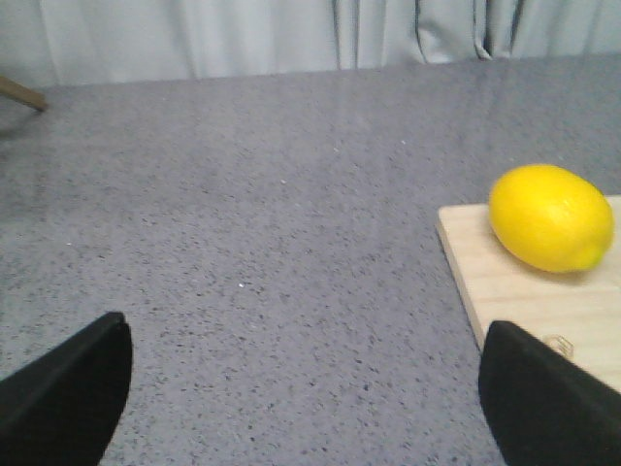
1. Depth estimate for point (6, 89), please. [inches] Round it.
21
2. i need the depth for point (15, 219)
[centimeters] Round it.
44
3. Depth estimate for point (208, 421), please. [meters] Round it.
0.28
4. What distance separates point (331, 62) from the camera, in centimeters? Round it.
65
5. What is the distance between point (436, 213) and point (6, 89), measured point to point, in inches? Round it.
19
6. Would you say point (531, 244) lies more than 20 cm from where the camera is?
yes
